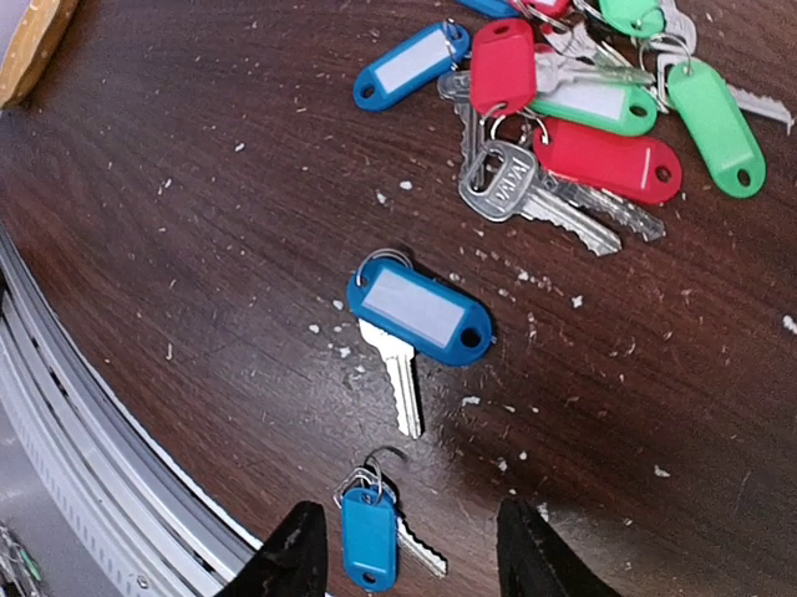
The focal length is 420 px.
1. Report the distance the blue-tagged key located at (367, 537) lies ahead of the fingertips along the gripper's heading.
About 29 mm
2. To line the hand up with the blue-tagged key located at (367, 537), how far left or right, and how far up or down?
Left: 15 mm, then down: 52 mm
